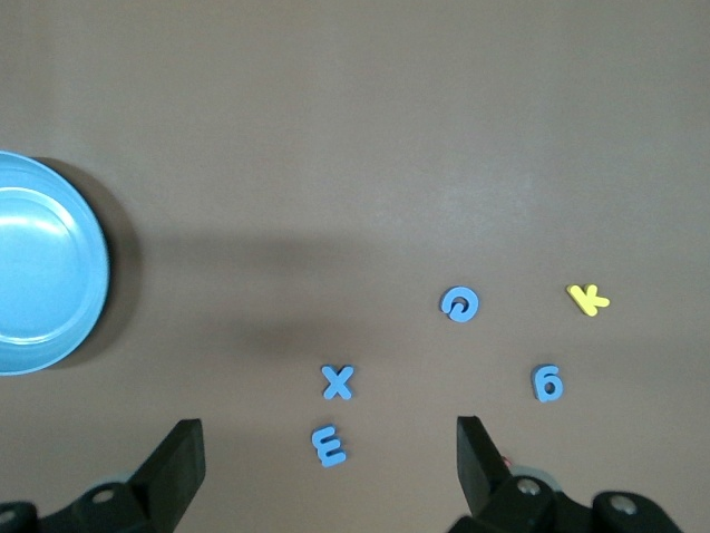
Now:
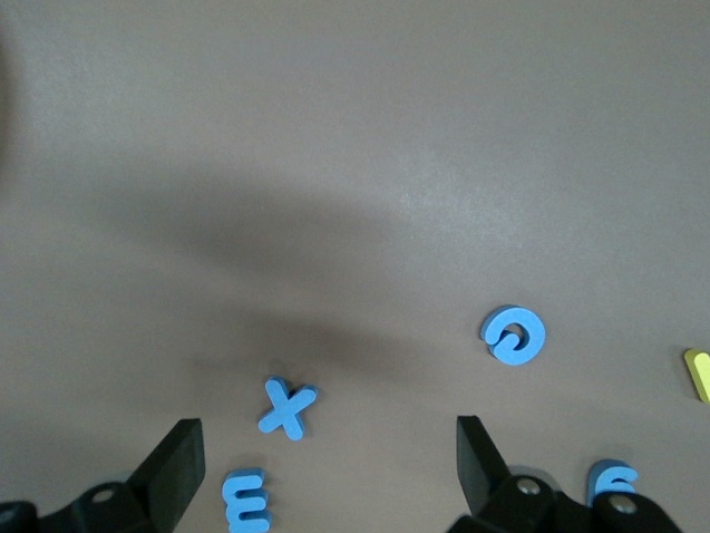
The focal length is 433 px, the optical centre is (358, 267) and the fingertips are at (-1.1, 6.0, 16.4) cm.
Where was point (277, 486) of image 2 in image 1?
[344, 432]
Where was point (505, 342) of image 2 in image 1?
[455, 309]
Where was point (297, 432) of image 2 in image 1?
[348, 395]
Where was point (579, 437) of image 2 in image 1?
[516, 355]
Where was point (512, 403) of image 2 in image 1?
[470, 345]
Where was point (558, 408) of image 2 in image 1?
[499, 341]
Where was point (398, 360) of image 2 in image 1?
[396, 337]
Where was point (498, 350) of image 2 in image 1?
[453, 315]
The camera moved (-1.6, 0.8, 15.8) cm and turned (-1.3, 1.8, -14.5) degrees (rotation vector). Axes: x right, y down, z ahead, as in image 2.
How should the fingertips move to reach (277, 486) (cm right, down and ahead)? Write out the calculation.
In image 1: (344, 432)
Lens distortion: small
Corrected for the turn = (344, 432) rotated by (1.3, -1.8, 14.5) degrees = (291, 411)
Disparity in y = 411 - 486 = -75 px
Pixels from centre = 411 - 267 = 144 px
Depth = (focal length * move down - pixels from centre * move ahead) / disparity = (433 * 0.8 - 144 * 15.8) / (-75) = (346.4 - 2275.2) / (-75) = -1928.8 / (-75) = 25.7 cm
Right of the camera = (x - centre x) * depth / focal length = (277 - 358) * 25.7 / 433 = -4.8 cm
Down from the camera = (y - centre y) * depth / focal length = (486 - 267) * 25.7 / 433 = 13.0 cm
From the fingertips = (right, down, depth) - fingertips = (-4.8, 13.0, 25.7) - (-1.1, 6.0, 16.4) = (-3.7, 7.0, 9.3) cm
Between the fingers? no
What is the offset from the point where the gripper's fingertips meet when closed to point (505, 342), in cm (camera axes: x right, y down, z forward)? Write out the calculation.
In image 1: (455, 309)
Lens distortion: small
Corrected for the turn = (455, 309) rotated by (1.3, -1.8, 14.5) degrees = (429, 320)
Disparity in x = 429 - 505 = -76 px
Pixels from centre = 429 - 358 = 71 px
Depth = (focal length * move right - pixels from centre * move ahead) / disparity = (433 * (-1.6) - 71 * 15.8) / (-76) = (-692.8 - 1121.8) / (-76) = -1814.6 / (-76) = 23.9 cm
Right of the camera = (x - centre x) * depth / focal length = (505 - 358) * 23.9 / 433 = 8.1 cm
Down from the camera = (y - centre y) * depth / focal length = (342 - 267) * 23.9 / 433 = 4.1 cm
From the fingertips = (right, down, depth) - fingertips = (8.1, 4.1, 23.9) - (-1.1, 6.0, 16.4) = (9.2, -1.9, 7.5) cm
Between the fingers? no
